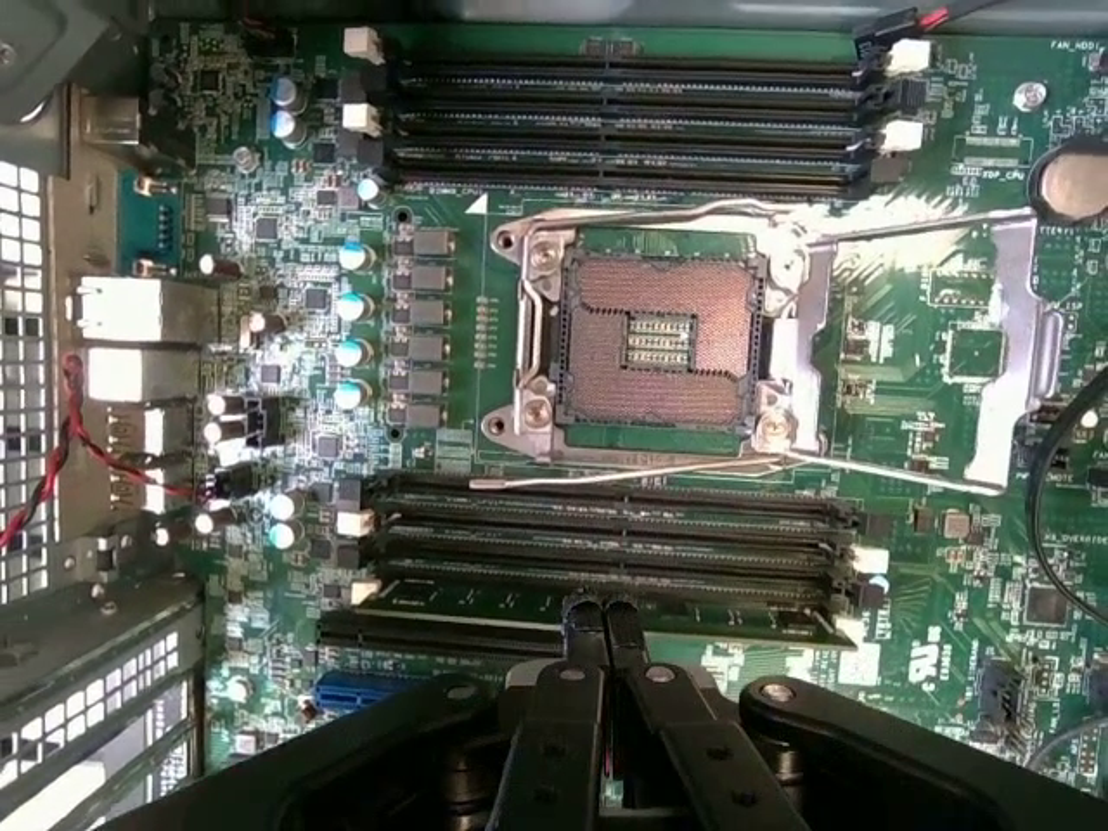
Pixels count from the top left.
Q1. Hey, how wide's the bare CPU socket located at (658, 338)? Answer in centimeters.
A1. Around 5.7 centimeters.

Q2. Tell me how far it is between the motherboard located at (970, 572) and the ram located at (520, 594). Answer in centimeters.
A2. Around 13.5 centimeters.

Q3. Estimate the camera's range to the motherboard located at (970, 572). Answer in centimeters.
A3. Around 20.2 centimeters.

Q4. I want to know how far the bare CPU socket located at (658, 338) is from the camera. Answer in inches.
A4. Around 7.9 inches.

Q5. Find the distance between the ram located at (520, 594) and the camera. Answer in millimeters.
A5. Around 204 millimeters.

